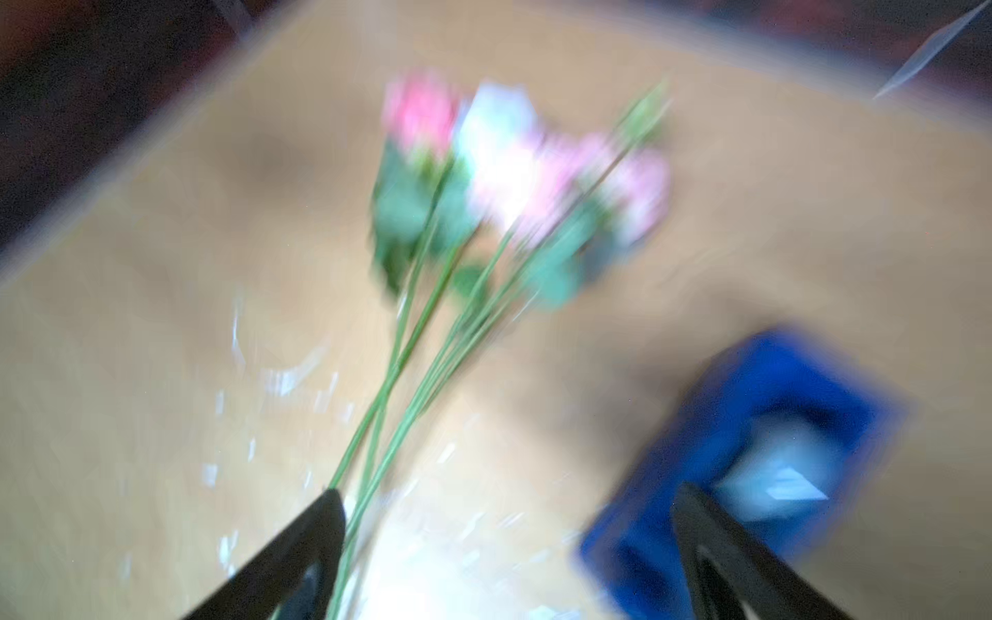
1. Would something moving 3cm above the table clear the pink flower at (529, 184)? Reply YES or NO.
NO
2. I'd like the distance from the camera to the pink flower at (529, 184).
approximately 22.7cm
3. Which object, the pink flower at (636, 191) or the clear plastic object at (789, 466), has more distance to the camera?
the pink flower
